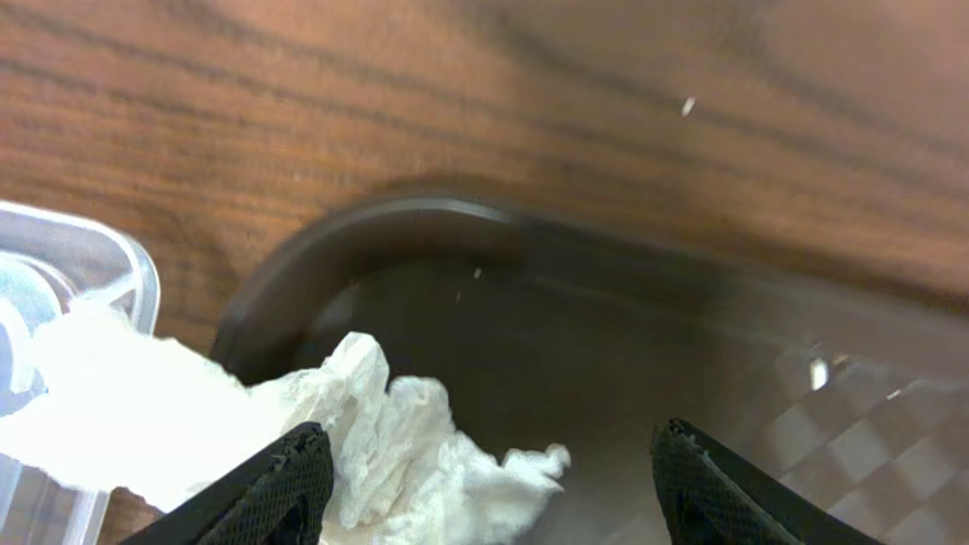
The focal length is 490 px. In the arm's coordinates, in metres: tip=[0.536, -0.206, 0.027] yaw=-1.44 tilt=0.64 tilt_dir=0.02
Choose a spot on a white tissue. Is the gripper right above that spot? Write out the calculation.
White tissue: pixel (156, 423)
Spot straight below the gripper: (474, 426)
Gap right in the picture ≈ -0.066 m
Gap up in the picture ≈ 0.004 m
Picture right, in the arm's axes = (cos(yaw), sin(yaw)) = (cos(-1.44), sin(-1.44)) = (0.130, -0.991)
Picture up, in the arm's axes = (-sin(yaw), cos(yaw)) = (0.991, 0.130)
Move = gap right × picture right + gap up × picture up = -0.066 × (0.130, -0.991) + 0.004 × (0.991, 0.130) = (-0.005, 0.066) m
Goal = tip + move = (0.536, -0.206) + (-0.005, 0.066) = (0.531, -0.140) m
Distance to move = √((-0.005)² + 0.066²) = 0.066 m
Lined up (within 0.02 m)? 0.066 ≥ 0.02, so no
